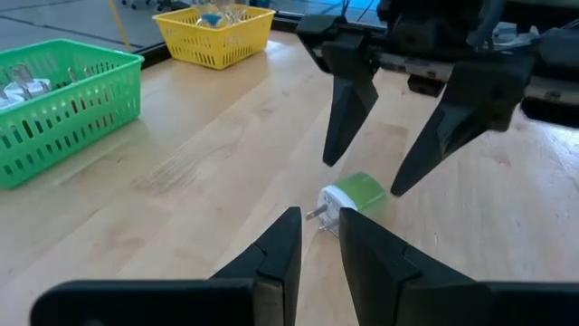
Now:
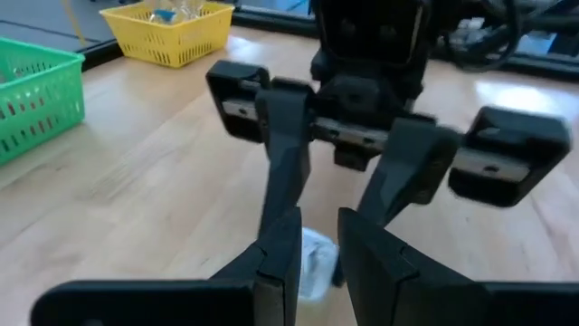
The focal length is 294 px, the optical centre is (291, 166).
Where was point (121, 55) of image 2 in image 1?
[169, 58]
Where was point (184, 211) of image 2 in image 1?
[235, 202]
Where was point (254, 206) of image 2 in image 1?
[303, 200]
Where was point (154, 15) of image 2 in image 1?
[201, 20]
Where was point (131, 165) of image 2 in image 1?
[184, 158]
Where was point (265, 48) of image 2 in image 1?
[300, 51]
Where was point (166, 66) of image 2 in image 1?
[210, 68]
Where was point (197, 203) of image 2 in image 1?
[248, 195]
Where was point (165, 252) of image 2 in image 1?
[220, 240]
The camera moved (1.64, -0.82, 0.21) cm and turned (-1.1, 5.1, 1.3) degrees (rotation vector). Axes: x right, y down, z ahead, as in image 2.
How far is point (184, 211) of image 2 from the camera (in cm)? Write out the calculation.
In image 1: (235, 202)
Lens distortion: small
Without the rotation = (235, 202) rotated by (1.1, -5.1, -1.3) degrees = (208, 199)
Parallax in x = 208 - 184 = 24 px
Pixels from centre = 208 - 291 = -83 px
Depth = (focal length * move right - pixels from centre * move ahead) / parallax = (294 * 1.64 - (-83) * 0.21) / 24 = (482.16 - (-17.43)) / 24 = 499.59 / 24 = 20.8 cm
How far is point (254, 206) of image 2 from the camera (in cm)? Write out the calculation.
In image 1: (303, 200)
Lens distortion: small
Without the rotation = (303, 200) rotated by (1.1, -5.1, -1.3) degrees = (278, 194)
Parallax in x = 278 - 254 = 24 px
Pixels from centre = 278 - 291 = -13 px
Depth = (focal length * move right - pixels from centre * move ahead) / parallax = (294 * 1.64 - (-13) * 0.21) / 24 = (482.16 - (-2.73)) / 24 = 484.89 / 24 = 20.2 cm
